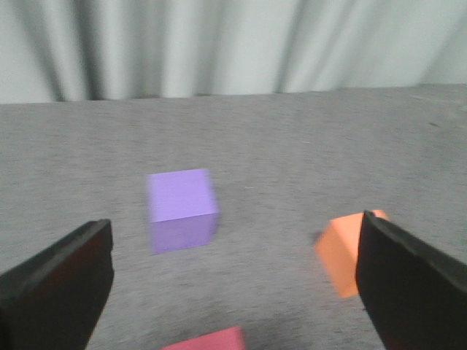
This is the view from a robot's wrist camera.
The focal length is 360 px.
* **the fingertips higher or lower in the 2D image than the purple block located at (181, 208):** lower
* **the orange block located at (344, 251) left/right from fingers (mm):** 113 right
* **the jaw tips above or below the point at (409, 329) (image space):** above
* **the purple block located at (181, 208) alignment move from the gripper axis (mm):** 48 left, 94 down
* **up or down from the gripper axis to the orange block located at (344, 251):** down
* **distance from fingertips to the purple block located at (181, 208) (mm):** 238
